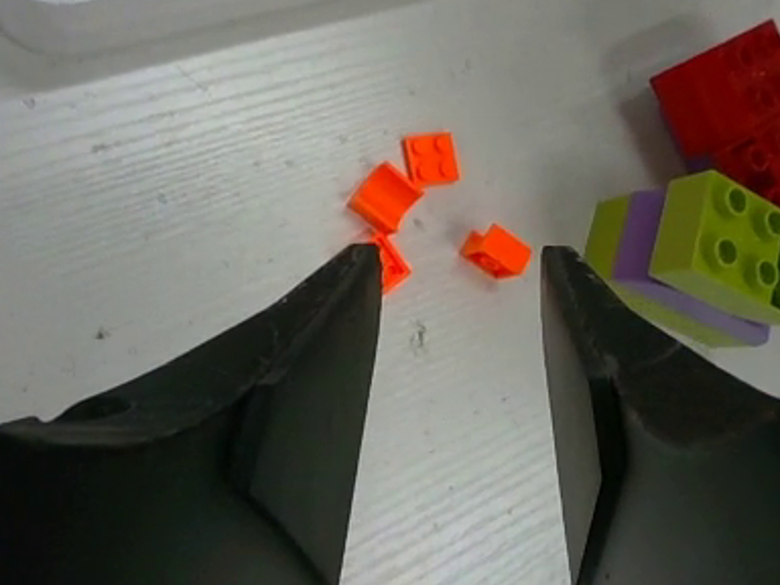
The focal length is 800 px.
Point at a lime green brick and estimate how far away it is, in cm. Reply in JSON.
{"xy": [730, 246], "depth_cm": 22.9}
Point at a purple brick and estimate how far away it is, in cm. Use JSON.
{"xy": [644, 204], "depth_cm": 25.6}
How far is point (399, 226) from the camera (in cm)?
24.5
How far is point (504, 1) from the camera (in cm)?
28.1
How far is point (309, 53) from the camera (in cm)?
24.2
